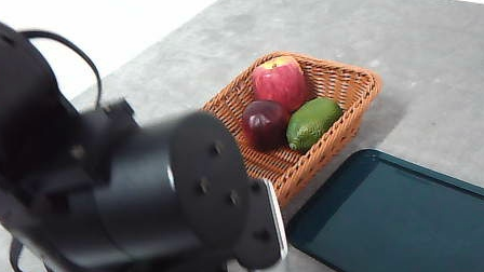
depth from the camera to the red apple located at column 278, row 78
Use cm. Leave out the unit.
61.5

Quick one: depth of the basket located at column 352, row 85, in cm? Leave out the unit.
61.3

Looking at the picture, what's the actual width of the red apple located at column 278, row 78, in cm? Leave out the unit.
6.7

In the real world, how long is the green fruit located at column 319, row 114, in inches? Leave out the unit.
2.9

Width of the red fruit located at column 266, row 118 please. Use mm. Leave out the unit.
54

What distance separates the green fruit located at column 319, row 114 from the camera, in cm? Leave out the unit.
56.7

